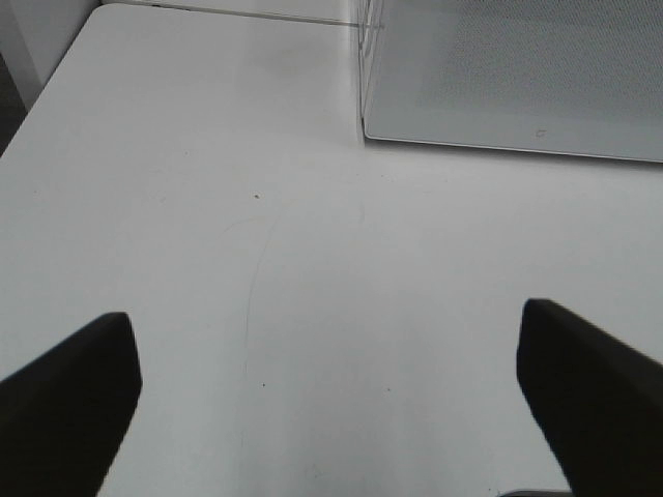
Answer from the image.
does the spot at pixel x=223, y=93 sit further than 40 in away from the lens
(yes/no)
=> no
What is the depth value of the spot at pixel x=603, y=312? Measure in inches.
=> It's about 16.9 in away.
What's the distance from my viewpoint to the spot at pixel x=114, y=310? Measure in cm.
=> I'd say 39.6 cm.
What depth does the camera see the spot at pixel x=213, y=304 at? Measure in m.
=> That's 0.407 m.
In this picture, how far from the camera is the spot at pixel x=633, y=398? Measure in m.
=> It's 0.081 m away.
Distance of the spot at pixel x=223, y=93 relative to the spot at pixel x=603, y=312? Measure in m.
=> 0.454 m or so.
